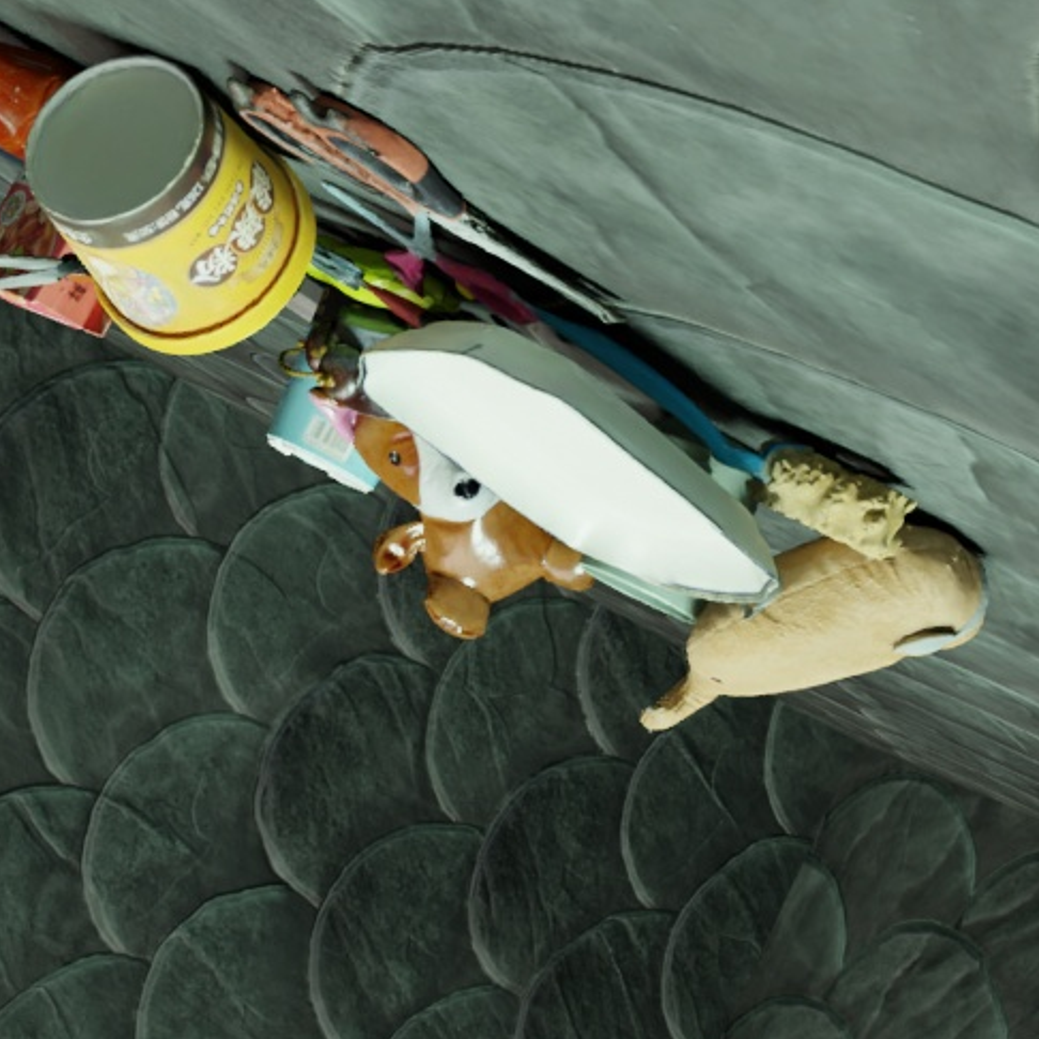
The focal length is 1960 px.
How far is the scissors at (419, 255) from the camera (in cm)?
101.5
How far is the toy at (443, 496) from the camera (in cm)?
123.0
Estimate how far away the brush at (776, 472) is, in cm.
104.2
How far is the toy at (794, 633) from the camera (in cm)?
114.2
